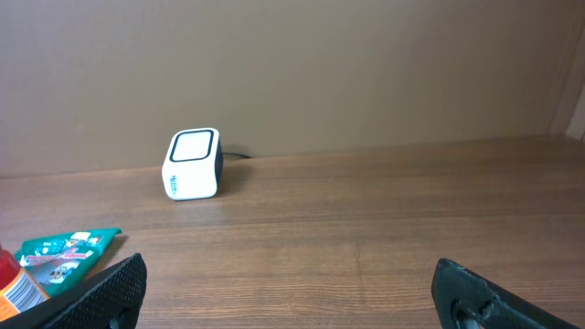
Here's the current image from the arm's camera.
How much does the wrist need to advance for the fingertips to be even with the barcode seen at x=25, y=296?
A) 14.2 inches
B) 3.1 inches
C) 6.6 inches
B) 3.1 inches

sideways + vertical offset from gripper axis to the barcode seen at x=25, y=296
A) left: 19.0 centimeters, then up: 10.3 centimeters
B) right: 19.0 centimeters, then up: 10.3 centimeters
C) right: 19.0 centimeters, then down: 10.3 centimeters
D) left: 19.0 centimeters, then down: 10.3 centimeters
D) left: 19.0 centimeters, then down: 10.3 centimeters

